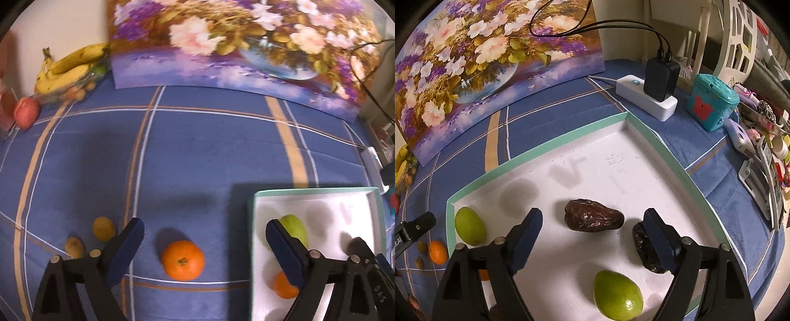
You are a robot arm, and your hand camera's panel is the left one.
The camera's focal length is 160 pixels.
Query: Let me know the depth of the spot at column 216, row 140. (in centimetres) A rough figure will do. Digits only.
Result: 21
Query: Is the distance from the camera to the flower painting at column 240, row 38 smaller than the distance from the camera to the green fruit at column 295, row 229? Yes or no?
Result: No
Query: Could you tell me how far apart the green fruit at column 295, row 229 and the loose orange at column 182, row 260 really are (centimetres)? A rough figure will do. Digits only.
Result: 11
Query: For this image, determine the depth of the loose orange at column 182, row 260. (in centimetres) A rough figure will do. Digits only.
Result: 11
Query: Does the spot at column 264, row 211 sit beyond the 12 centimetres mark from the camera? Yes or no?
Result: Yes
